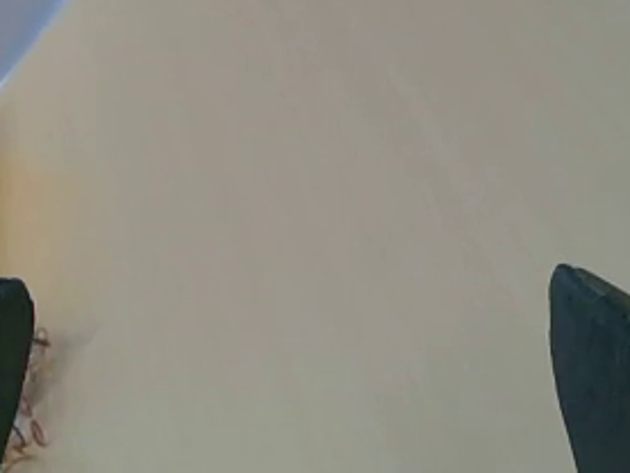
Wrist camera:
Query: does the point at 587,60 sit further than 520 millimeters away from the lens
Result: no
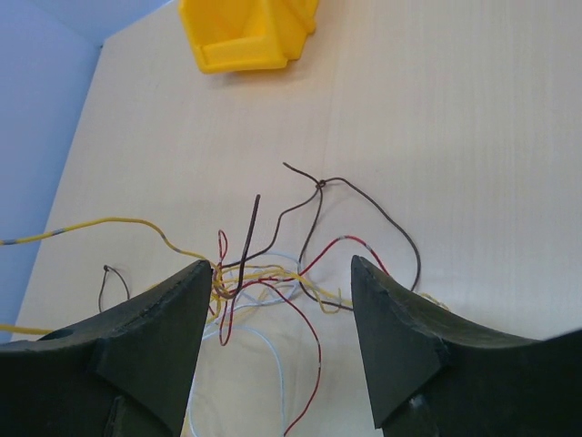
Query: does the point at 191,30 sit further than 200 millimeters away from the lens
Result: yes
